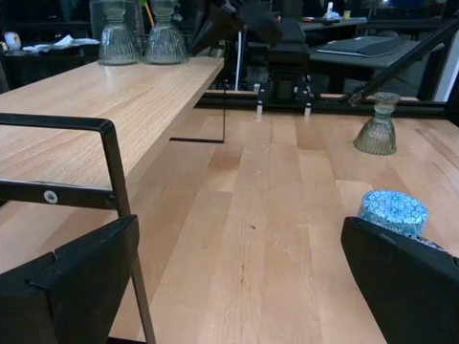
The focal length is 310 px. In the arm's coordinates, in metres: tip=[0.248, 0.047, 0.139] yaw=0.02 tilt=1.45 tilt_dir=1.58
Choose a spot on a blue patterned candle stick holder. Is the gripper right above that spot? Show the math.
Blue patterned candle stick holder: pixel (391, 209)
Spot straight below the gripper: below the picture
Offset right in the picture ~ 0.183 m
Offset up in the picture ~ 0.183 m
Picture right, in the arm's axes = (cos(yaw), sin(yaw)) = (cos(0.02), sin(0.02)) = (1.000, 0.020)
Picture up, in the arm's axes = (-sin(yaw), cos(yaw)) = (-0.020, 1.000)
Move = offset right * picture right + offset up * picture up = 0.183 * (1.000, 0.020) + 0.183 * (-0.020, 1.000) = (0.179, 0.187) m
Goal = tip + move = (0.248, 0.047) + (0.179, 0.187) = (0.427, 0.234) m
Length of the move = sqrt(0.179**2 + 0.187**2) = 0.259 m
Lined up (within 0.02 m)? 0.259 >= 0.02, so no
